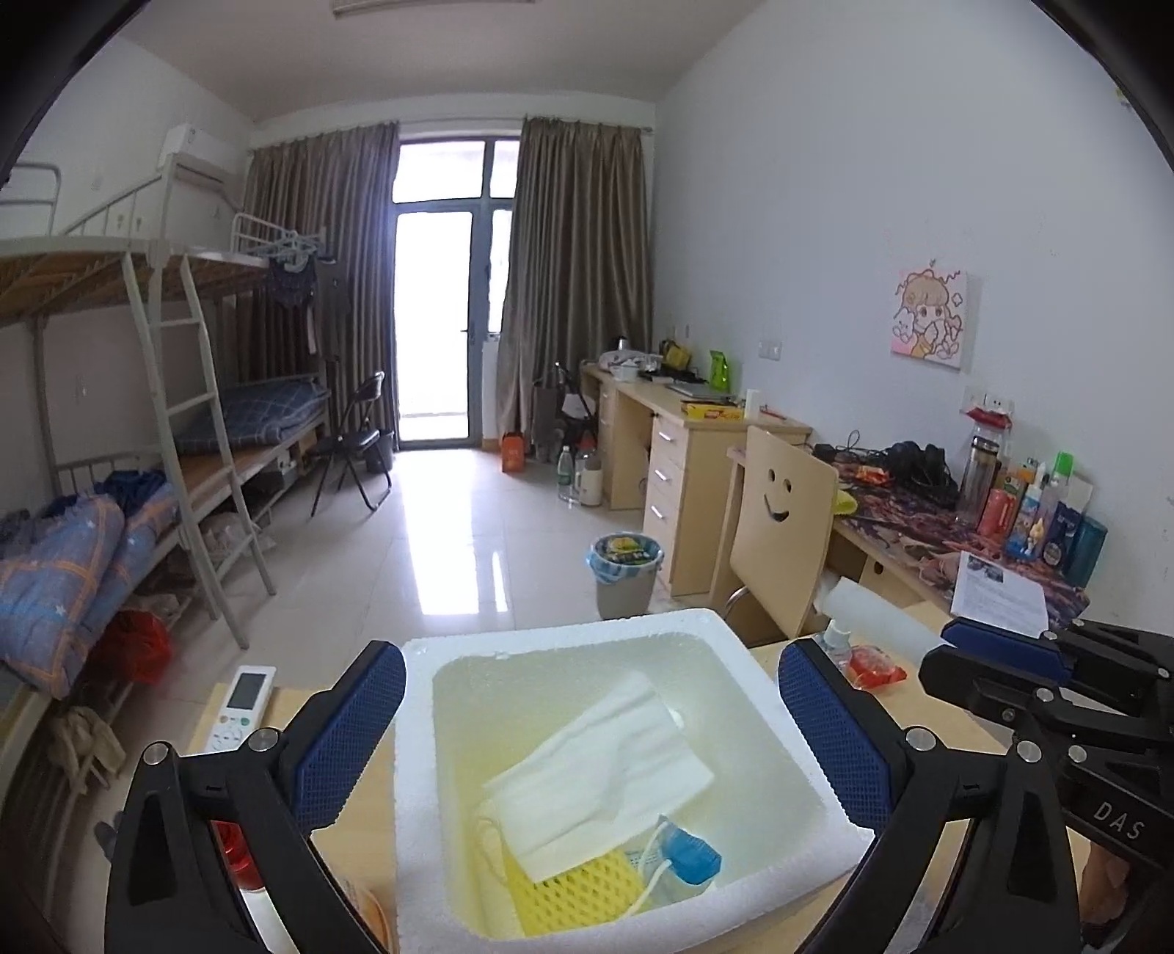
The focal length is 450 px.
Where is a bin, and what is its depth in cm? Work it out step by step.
Location: (623, 573)
Edge pixels: (595, 580), (659, 569)
Size in pixels = √((659 - 595)² + (580 - 569)²) = 65 px
Physical size ≈ 23.0 cm
Depth = focal length × physical size / size in pixels = 450 × 23.0 / 65 = 159.2 cm
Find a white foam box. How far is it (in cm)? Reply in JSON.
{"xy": [572, 638], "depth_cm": 23.1}
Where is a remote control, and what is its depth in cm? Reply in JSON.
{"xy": [241, 705], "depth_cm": 29.2}
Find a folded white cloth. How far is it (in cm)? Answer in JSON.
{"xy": [601, 763], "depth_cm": 21.7}
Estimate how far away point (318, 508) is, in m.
2.380
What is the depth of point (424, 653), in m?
0.209
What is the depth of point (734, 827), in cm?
18.7
